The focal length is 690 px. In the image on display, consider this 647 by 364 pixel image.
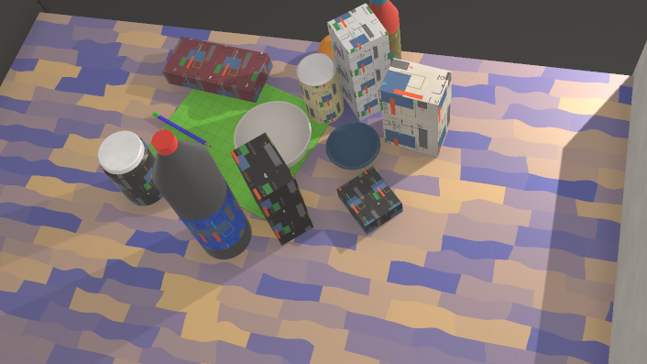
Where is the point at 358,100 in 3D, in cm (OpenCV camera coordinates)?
(5.9, -13.7, 116.9)

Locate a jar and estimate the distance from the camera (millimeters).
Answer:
(129, 167), 1096 millimeters

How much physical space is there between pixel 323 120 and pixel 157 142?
0.40m

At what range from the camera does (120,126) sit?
1.29m

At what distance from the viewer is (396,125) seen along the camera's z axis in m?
1.13

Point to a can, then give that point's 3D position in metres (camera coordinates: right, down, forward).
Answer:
[321, 87], at (-0.004, -0.153, 1.130)

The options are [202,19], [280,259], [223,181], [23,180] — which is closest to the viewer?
[223,181]

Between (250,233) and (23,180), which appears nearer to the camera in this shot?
(250,233)

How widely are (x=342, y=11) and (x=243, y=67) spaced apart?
3.834 feet

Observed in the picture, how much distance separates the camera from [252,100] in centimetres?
126.7

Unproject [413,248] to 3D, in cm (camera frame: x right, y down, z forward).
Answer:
(14.2, 10.6, 109.9)

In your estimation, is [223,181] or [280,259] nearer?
[223,181]

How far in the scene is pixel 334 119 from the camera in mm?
1220

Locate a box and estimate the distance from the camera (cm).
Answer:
[416,106], 106.0 cm

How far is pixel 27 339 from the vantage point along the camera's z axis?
3.671 feet

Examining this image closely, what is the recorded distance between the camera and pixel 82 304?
1134 mm

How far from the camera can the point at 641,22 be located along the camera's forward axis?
2163 millimetres

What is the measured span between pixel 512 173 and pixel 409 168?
0.544 feet

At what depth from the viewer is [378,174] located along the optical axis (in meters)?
1.13

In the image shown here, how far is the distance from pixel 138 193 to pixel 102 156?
0.09 meters
